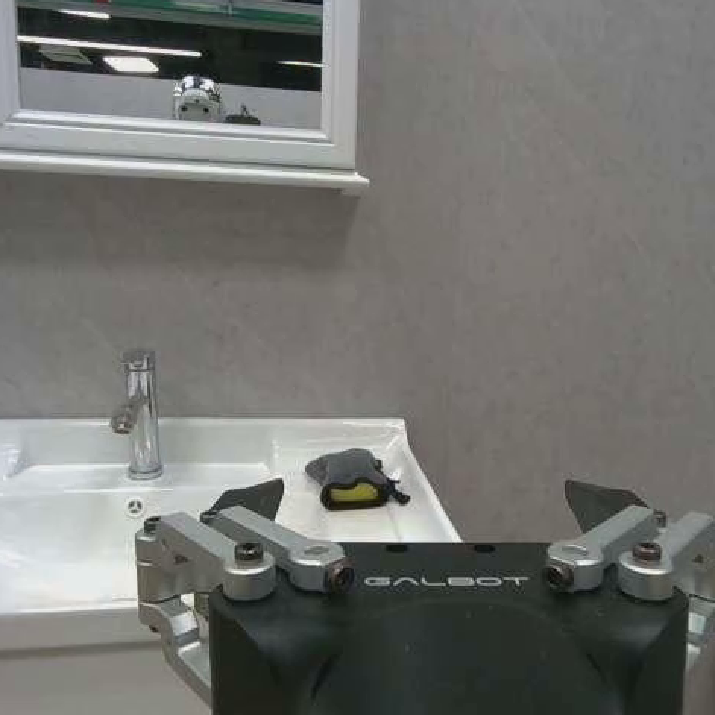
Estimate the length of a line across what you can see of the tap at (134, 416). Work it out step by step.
True size ≈ 19.4 cm
Edge pixels: (130, 351), (138, 478)
Apparent size = sqrt((138 - 130)^2 + (478 - 351)^2) = 127 px
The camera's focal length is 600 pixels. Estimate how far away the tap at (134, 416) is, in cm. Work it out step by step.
Distance from the camera = focal length * true size / apparent size = 600 * 19.4 / 127 = 91.7 cm
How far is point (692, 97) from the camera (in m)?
1.01
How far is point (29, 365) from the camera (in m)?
0.91
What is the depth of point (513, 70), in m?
0.95
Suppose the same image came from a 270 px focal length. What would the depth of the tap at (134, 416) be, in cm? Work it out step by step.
Distance from the camera = focal length * true size / apparent size = 270 * 19.4 / 127 = 41.2 cm
